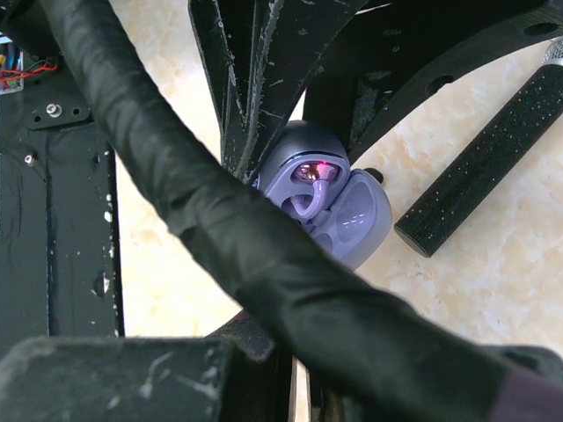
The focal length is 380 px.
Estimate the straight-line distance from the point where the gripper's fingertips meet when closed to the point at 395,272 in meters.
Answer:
0.194

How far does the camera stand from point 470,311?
0.302 meters

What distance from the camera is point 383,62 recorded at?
0.396 ft

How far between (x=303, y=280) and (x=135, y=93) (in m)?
0.045

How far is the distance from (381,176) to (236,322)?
26.6cm

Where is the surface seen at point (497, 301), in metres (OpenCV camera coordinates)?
(0.179, 0.075, 0.300)

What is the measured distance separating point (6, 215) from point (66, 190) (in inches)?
2.40

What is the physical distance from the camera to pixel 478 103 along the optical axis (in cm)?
33.1

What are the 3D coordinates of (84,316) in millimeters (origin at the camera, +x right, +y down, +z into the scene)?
(-177, 96, 357)

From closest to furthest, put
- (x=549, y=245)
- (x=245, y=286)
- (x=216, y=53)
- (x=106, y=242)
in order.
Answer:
(x=245, y=286)
(x=216, y=53)
(x=549, y=245)
(x=106, y=242)

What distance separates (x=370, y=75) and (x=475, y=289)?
0.816 feet

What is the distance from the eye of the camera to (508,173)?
0.316 metres

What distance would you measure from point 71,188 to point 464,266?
370 mm

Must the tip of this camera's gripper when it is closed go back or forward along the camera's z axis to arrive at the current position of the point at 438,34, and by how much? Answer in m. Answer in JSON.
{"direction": "back", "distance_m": 0.045}

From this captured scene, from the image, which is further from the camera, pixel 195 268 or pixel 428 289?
pixel 195 268

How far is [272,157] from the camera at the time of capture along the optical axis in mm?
129

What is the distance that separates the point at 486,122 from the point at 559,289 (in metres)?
0.155

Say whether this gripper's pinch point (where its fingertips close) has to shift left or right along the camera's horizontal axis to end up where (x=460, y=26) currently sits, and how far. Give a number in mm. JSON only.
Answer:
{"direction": "right", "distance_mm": 39}

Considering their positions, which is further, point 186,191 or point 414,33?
point 414,33

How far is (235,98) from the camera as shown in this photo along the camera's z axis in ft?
0.429

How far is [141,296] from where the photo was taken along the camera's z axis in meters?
0.353

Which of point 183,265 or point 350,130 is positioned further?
point 183,265

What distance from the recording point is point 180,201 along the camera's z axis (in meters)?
0.064

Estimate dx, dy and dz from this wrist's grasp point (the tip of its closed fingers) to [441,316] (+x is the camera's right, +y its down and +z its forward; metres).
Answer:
(0.125, 0.066, 0.157)

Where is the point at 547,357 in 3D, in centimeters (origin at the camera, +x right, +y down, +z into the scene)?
(2.4, 1.3, 3.1)

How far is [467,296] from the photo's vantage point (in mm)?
305

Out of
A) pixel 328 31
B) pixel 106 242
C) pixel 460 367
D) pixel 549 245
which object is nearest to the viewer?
pixel 460 367
